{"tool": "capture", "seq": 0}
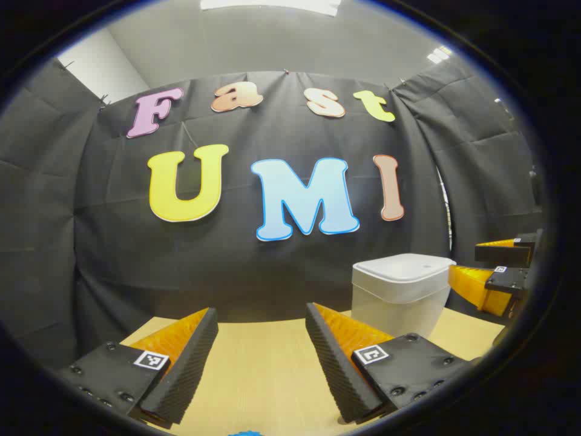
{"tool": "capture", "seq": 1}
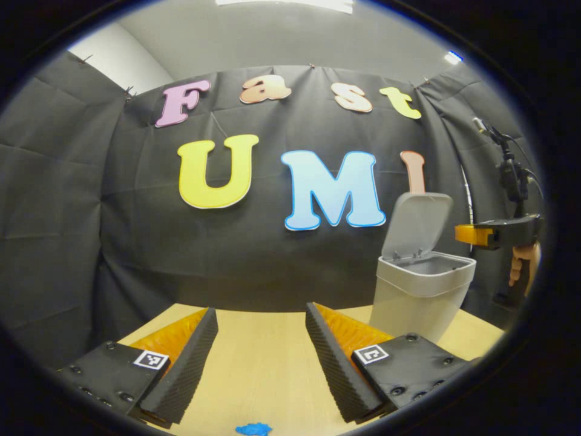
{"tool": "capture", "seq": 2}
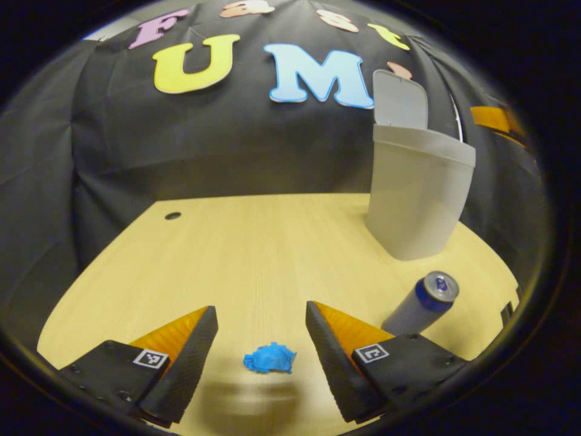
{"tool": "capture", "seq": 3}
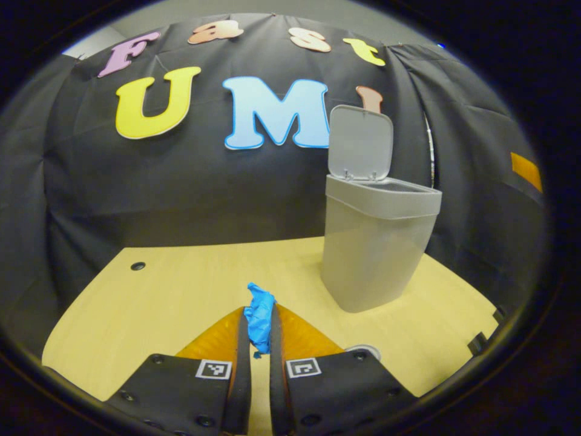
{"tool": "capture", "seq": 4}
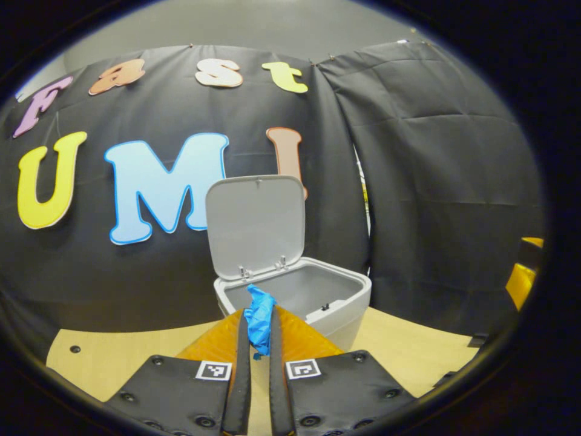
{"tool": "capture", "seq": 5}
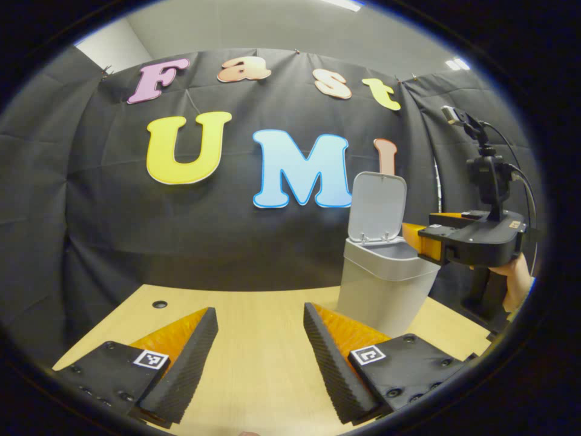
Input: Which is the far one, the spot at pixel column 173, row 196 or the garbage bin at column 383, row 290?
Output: The spot at pixel column 173, row 196
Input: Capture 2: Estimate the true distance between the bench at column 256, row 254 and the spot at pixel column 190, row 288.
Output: Approximately 15.9 cm
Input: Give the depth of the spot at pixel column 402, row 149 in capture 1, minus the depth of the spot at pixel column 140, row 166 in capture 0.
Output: 16.1 cm
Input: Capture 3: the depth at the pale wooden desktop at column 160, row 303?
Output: Approximately 35.1 cm
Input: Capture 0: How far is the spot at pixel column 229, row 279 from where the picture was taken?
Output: Approximately 63.9 cm
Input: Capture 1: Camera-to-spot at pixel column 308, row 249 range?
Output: Approximately 69.9 cm
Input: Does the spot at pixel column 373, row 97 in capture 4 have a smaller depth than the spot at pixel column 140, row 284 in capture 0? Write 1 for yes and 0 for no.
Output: 0
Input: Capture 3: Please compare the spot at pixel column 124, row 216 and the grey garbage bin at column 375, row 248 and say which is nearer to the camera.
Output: The grey garbage bin at column 375, row 248
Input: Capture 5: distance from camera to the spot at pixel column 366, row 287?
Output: Approximately 40.9 cm
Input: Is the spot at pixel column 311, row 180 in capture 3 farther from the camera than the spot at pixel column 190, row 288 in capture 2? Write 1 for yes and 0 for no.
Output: 1
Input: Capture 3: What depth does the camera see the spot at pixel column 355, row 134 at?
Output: Approximately 45.0 cm
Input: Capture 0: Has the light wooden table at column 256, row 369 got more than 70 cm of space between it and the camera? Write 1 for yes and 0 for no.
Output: 0
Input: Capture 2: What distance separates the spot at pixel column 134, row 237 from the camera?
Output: Approximately 41.9 cm
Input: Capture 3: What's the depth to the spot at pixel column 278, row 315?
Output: Approximately 11.9 cm
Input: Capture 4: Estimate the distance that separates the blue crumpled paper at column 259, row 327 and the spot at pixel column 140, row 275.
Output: Approximately 52.0 cm
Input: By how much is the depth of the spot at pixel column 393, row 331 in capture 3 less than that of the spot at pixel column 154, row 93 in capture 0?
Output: 33.4 cm
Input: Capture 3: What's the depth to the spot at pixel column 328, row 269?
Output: Approximately 46.6 cm
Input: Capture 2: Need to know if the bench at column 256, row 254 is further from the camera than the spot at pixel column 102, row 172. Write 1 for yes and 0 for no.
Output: 0
